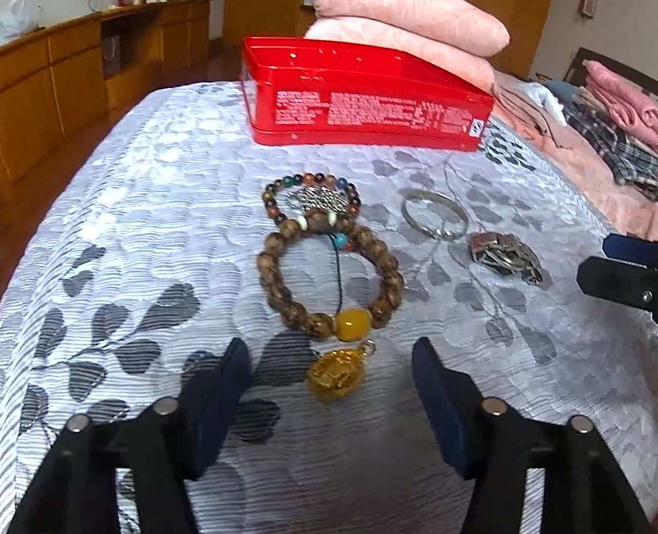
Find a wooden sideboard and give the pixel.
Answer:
(47,80)

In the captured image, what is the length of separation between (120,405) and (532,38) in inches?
155.71

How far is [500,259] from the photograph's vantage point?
0.176 meters

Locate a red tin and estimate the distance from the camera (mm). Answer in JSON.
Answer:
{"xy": [365, 101], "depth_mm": 240}

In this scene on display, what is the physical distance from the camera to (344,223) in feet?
0.564

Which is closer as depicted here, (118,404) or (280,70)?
(118,404)

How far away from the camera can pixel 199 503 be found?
0.262ft

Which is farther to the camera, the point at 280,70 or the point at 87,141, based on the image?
the point at 87,141

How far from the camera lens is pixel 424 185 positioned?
0.788 ft

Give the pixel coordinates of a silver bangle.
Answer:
(433, 213)

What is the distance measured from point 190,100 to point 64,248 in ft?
0.822

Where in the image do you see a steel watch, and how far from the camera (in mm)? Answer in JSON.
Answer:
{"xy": [503, 258], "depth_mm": 175}

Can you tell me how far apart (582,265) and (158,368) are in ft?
0.620

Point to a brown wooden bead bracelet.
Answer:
[329,284]

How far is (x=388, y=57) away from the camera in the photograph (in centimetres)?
41.0

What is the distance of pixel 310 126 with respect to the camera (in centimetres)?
24.6

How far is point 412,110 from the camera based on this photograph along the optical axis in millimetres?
258

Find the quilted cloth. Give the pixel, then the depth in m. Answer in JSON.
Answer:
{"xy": [120, 216], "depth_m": 0.169}

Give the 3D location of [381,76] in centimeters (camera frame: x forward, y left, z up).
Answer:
(22.6, -4.3, 15.5)

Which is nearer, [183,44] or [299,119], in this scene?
[299,119]

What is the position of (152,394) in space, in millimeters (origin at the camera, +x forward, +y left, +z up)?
(104, 69, -49)

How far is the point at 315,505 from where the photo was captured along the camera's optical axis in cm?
8.7
